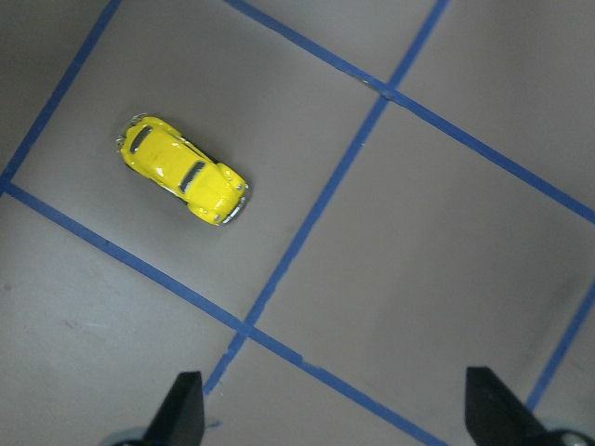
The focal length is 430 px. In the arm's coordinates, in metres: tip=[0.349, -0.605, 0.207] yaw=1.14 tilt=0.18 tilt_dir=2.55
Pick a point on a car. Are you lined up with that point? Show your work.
Car: at (153, 149)
Going straight down, the gripper lands at: (307, 312)
Error right in the picture ≈ -0.121 m
Error up in the picture ≈ 0.135 m
Picture right, in the arm's axes = (cos(yaw), sin(yaw)) = (cos(1.14), sin(1.14)) = (0.418, 0.909)
Picture up, in the arm's axes = (-sin(yaw), cos(yaw)) = (-0.909, 0.418)
Move = error right * picture right + error up * picture up = -0.121 * (0.418, 0.909) + 0.135 * (-0.909, 0.418) = (-0.173, -0.054) m
Target = tip + move = (0.349, -0.605) + (-0.173, -0.054) = (0.176, -0.659) m
Length of the move = sqrt((-0.173)^2 + (-0.054)^2) = 0.181 m
Lined up (within 0.02 m)? 0.181 >= 0.02, so no
